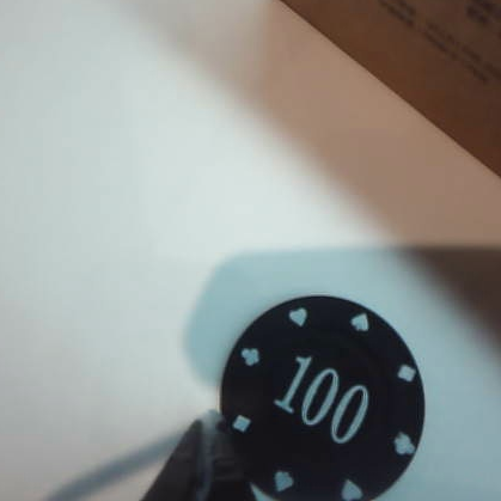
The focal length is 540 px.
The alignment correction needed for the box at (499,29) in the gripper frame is 4 centimeters to the right and 6 centimeters up.
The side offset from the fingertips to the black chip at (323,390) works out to 2 centimeters to the right.
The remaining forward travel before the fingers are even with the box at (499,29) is 2 centimeters.
